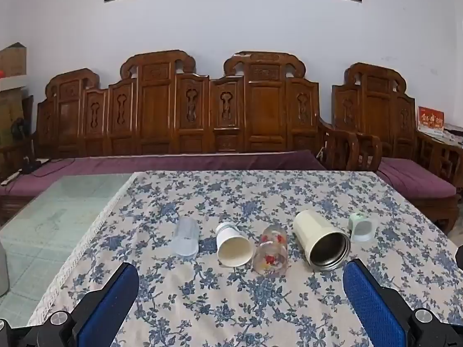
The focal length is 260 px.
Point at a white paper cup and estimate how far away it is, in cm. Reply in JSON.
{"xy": [234, 246], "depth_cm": 48.0}
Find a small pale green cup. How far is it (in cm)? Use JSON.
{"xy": [361, 228], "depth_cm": 58.4}
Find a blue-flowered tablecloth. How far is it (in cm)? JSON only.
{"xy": [242, 324], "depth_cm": 36.2}
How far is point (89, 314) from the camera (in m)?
0.070
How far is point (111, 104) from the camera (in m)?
1.501
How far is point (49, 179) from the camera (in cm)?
115.8
